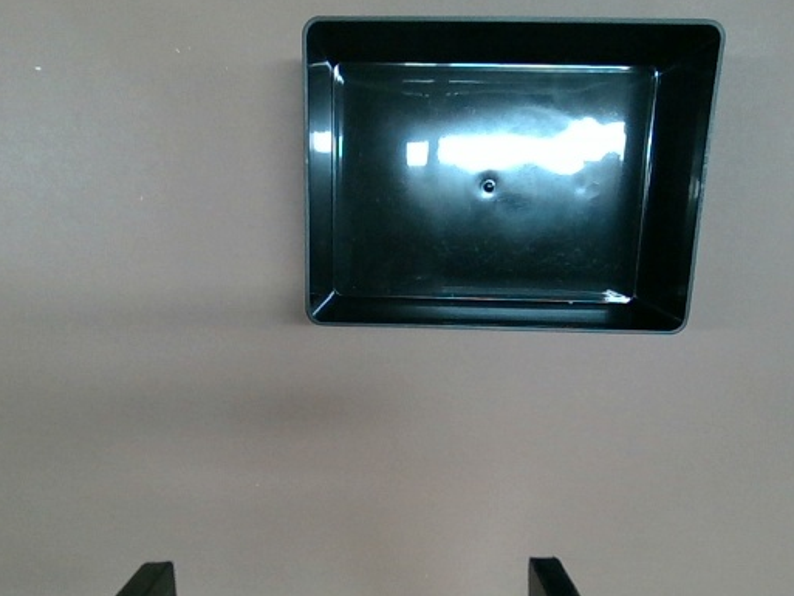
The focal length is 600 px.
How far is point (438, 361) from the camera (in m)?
0.62
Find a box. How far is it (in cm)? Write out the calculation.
Location: (322, 181)
Edges: (307, 173), (704, 178)
Size in the image = sqrt((704 - 307)^2 + (178 - 173)^2) = 397 px
True size ≈ 33.3 cm
Depth = focal length * true size / size in the image = 600 * 33.3 / 397 = 50.3 cm
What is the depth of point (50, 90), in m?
0.57
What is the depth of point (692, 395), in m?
0.61
